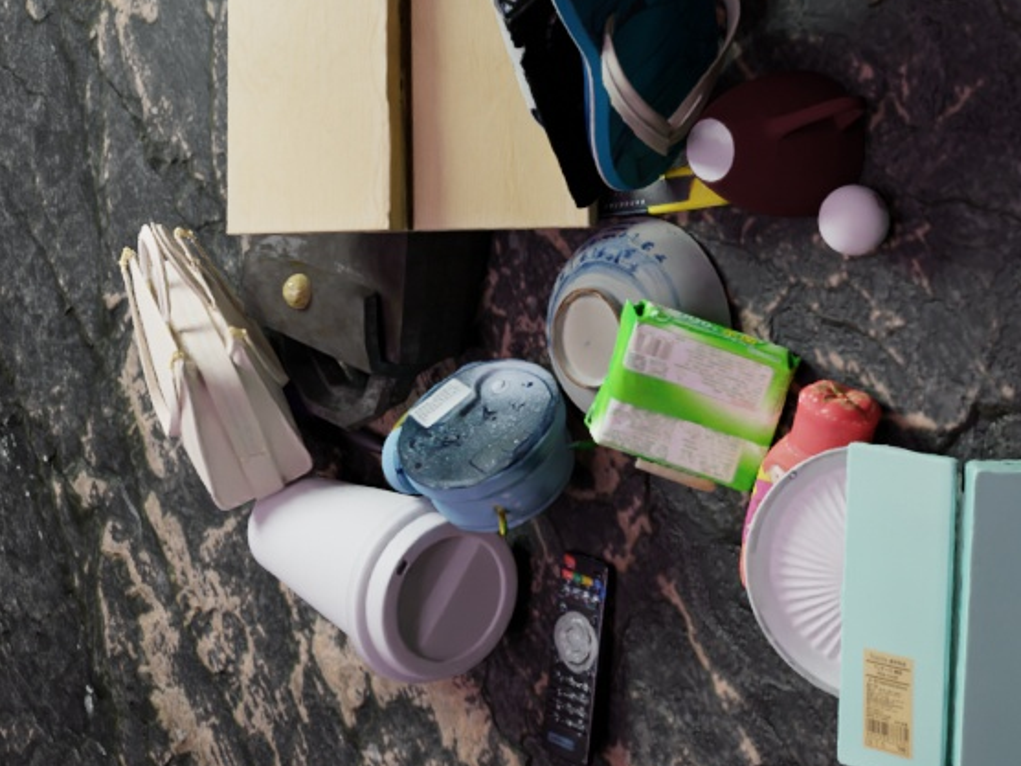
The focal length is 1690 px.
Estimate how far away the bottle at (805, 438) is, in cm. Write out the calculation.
Edge pixels: (879, 404), (738, 571)
Actual size across the view ~ 12.8 cm
Size in pixels = sqrt((879 - 738)**2 + (571 - 404)**2) = 219 px
Depth = focal length * actual size / size in pixels = 1690 * 12.8 / 219 = 98.8 cm
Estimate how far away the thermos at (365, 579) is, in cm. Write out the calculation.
Edge pixels: (249, 514), (503, 635)
Actual size across the view ~ 20.6 cm
Size in pixels = sqrt((503 - 249)**2 + (635 - 514)**2) = 281 px
Depth = focal length * actual size / size in pixels = 1690 * 20.6 / 281 = 123.9 cm
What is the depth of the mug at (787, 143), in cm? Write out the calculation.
Edge pixels: (686, 143), (867, 143)
Actual size across the view ~ 10.4 cm
Size in pixels = 867 - 686 = 181 px
Depth = focal length * actual size / size in pixels = 1690 * 10.4 / 181 = 97.1 cm
